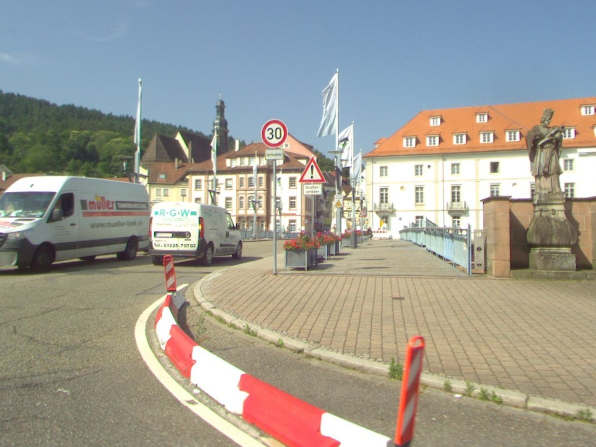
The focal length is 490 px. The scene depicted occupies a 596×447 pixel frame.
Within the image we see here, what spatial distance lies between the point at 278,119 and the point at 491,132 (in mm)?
56425

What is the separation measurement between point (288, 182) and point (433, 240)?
58.6 metres

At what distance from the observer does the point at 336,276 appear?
34.0 ft

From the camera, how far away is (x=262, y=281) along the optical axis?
32.2 feet

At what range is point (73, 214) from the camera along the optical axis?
14.1 m

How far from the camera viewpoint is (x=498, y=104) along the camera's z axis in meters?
66.3

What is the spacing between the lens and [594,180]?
56200 millimetres

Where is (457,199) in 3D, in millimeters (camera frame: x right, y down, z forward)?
(22024, -3142, 68024)

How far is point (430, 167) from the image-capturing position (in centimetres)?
6238

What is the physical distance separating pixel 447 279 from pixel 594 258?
333 cm

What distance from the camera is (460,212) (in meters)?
61.0

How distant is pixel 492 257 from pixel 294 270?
437 cm

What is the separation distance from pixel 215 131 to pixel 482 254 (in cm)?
3040

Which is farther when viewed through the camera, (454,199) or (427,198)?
(454,199)

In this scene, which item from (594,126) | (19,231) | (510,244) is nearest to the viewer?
(510,244)

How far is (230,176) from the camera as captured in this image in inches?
3119

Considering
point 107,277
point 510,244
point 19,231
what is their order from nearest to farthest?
1. point 510,244
2. point 107,277
3. point 19,231

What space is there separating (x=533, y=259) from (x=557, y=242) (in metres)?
0.61

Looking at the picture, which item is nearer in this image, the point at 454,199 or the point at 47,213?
the point at 47,213

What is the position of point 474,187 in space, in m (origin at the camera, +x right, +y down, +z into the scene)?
(21.68, -4.22, 60.47)

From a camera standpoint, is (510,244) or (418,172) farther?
(418,172)

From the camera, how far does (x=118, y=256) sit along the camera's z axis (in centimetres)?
1848

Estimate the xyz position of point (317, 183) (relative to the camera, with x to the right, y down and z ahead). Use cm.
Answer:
(57, -113, 1427)
